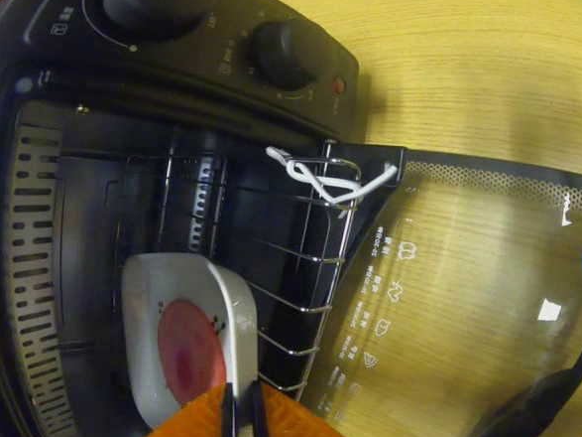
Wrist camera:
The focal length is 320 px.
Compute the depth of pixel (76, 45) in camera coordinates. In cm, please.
6.5 centimeters
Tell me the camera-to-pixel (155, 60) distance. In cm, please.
8.5 centimeters
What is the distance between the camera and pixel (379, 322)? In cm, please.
15.4 centimeters
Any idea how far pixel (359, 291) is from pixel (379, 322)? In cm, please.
2.2 centimeters
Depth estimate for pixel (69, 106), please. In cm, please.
8.2 centimeters
